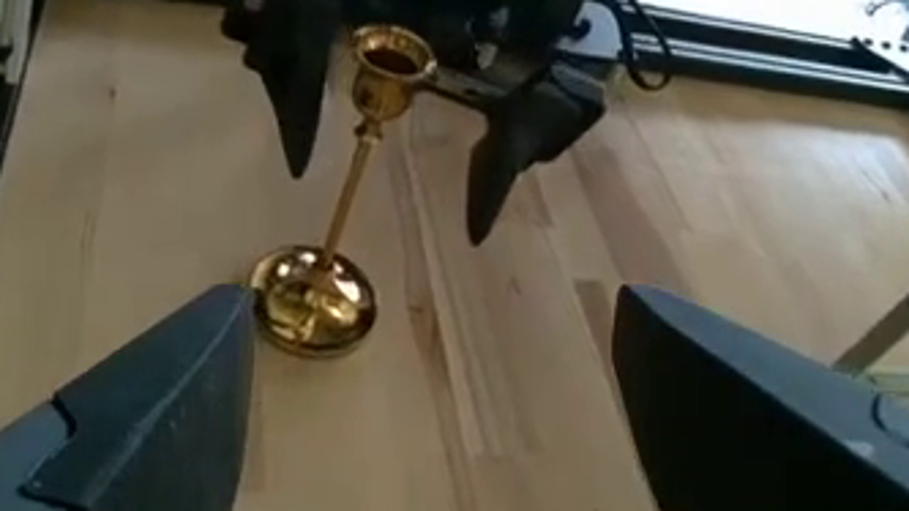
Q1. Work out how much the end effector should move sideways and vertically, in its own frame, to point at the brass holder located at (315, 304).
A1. 37 millimetres to the left, then 162 millimetres down

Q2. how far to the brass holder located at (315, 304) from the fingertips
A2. about 330 millimetres

